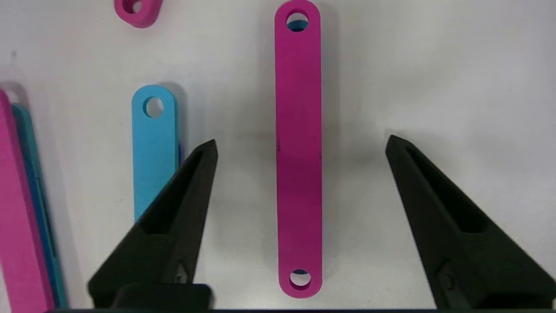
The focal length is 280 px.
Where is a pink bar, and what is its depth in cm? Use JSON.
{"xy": [299, 217], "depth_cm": 12.4}
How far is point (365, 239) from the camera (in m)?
0.13
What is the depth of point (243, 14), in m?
0.13
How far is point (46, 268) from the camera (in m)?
0.14
